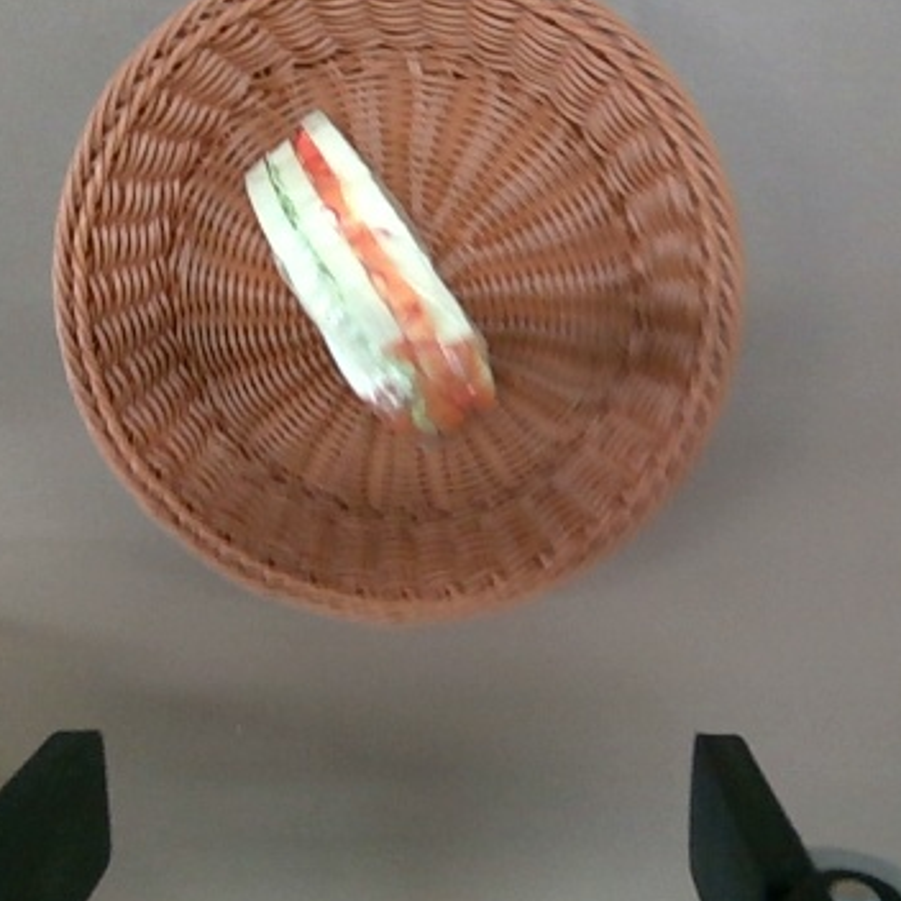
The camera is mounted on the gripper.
Aligning the TCP with the reddish-brown wicker basket seen at 543,154 requires a shift to the right.
For the arm to point straight at the reddish-brown wicker basket seen at 543,154, its up/down shift in the gripper's own frame is 128 millimetres up.
In the gripper's forward direction, the gap from the tips to the reddish-brown wicker basket seen at 543,154 measures 311 millimetres.
